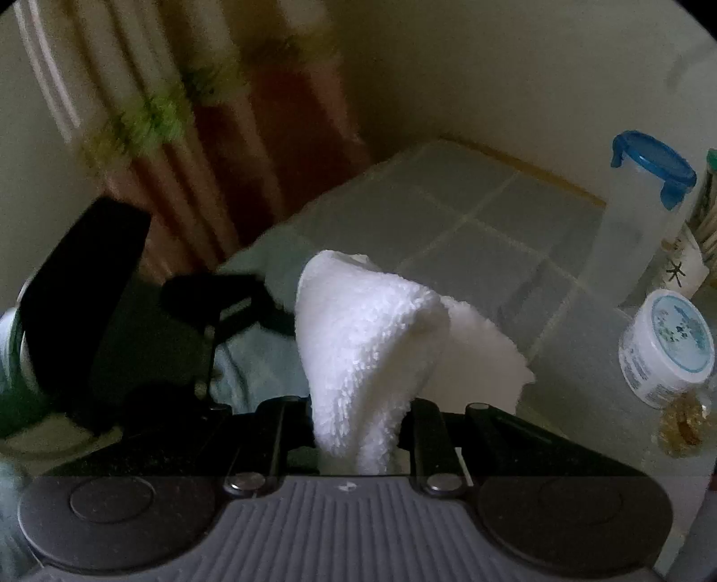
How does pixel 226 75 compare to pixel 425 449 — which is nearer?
pixel 425 449

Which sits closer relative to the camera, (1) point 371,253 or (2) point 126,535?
(2) point 126,535

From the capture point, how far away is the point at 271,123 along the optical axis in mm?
450

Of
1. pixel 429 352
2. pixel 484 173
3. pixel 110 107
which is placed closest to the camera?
pixel 429 352

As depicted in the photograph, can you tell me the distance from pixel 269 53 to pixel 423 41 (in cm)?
24.3

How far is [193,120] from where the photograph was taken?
366 mm

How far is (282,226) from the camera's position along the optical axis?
0.416 metres

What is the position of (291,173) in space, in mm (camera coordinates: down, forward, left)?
(-216, 525, 96)

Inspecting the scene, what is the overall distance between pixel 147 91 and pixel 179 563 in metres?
0.435

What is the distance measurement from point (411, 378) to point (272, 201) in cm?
50.0

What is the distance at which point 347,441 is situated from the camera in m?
0.084

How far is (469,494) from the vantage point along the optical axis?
50 mm

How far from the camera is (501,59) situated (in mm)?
341

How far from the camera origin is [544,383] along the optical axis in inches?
9.74

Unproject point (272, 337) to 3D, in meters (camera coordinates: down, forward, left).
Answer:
(0.032, 0.305, 0.071)

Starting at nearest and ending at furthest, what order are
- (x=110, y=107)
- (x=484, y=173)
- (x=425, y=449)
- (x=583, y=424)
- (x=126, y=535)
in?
(x=126, y=535), (x=425, y=449), (x=583, y=424), (x=110, y=107), (x=484, y=173)

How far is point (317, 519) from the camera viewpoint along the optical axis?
45mm

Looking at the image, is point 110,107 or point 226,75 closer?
point 110,107

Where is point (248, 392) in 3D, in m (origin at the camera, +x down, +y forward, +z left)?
(0.077, 0.271, 0.086)

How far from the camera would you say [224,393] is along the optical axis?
274 mm

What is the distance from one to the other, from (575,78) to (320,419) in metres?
0.478

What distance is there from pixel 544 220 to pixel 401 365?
0.386 metres

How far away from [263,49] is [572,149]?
459mm
